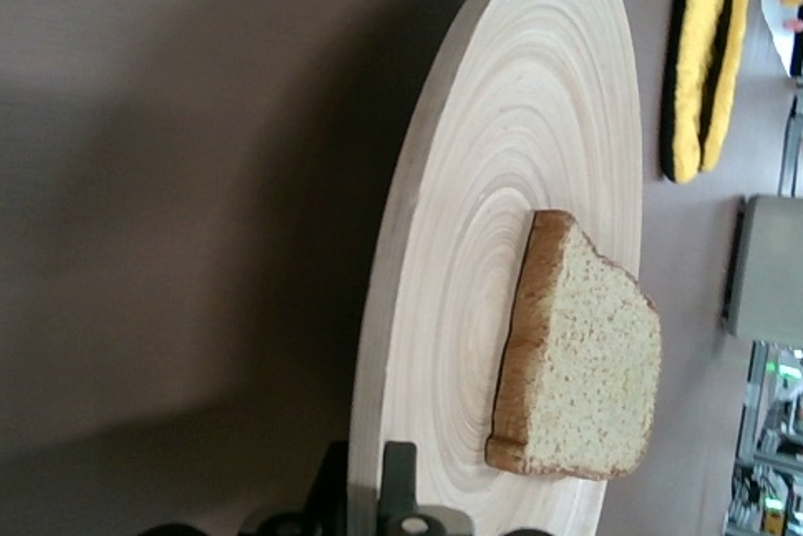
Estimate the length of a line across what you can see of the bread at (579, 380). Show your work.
Actual size ≈ 10.2 cm
Opposite edges: (562, 473), (602, 256)
Apparent size = √((602 - 562)² + (473 - 256)²) = 221 px
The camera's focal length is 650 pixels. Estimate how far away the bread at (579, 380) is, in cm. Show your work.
Depth = focal length · actual size / apparent size = 650 · 10.2 / 221 = 30.0 cm
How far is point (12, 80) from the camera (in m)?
0.13
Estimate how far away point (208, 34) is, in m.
0.17
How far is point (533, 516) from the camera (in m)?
0.30
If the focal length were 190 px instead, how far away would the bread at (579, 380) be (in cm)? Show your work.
Depth = focal length · actual size / apparent size = 190 · 10.2 / 221 = 8.8 cm
